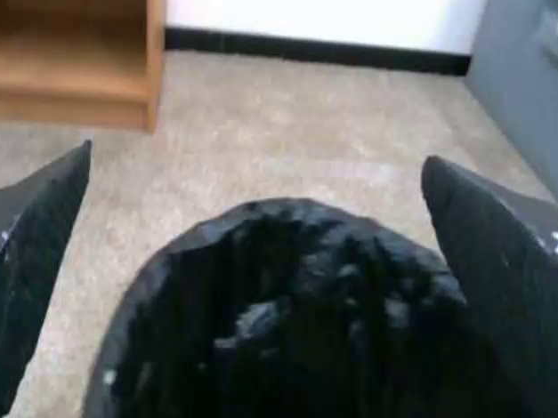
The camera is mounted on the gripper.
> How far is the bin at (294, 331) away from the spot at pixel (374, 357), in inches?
2.3 in
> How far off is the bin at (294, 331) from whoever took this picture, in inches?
13.3 in
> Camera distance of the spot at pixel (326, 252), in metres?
0.314 m
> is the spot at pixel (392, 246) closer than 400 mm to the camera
yes
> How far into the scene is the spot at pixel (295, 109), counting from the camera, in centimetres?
98.3 cm
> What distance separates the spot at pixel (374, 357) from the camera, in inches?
13.2 in
